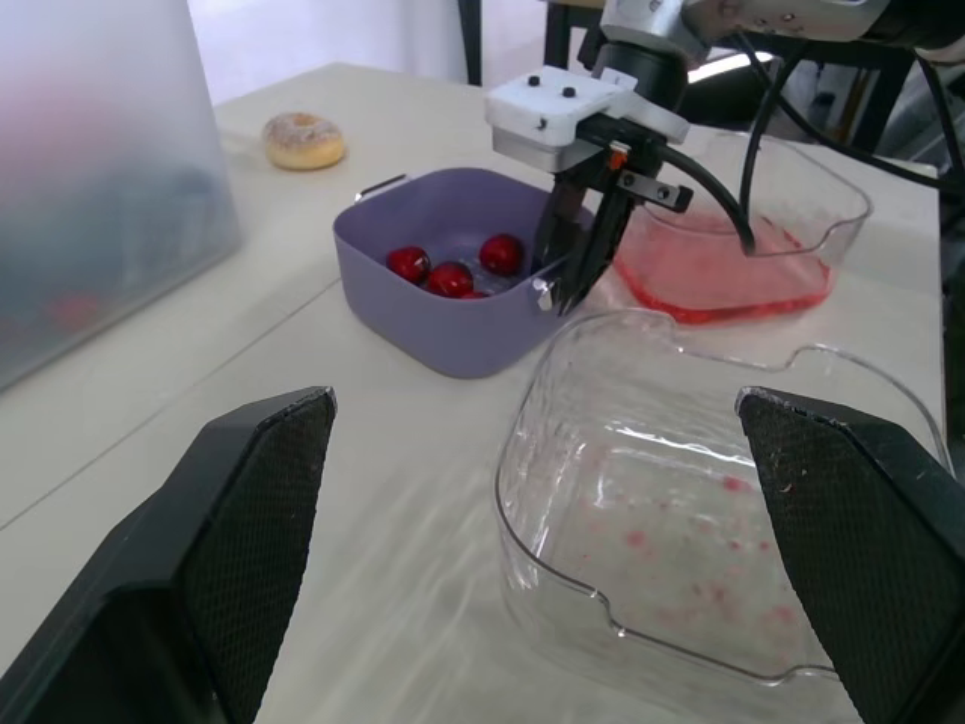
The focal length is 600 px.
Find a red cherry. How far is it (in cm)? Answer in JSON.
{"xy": [501, 255], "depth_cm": 40.9}
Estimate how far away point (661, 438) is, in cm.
31.5
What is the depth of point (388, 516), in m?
0.28
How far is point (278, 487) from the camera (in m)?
0.07
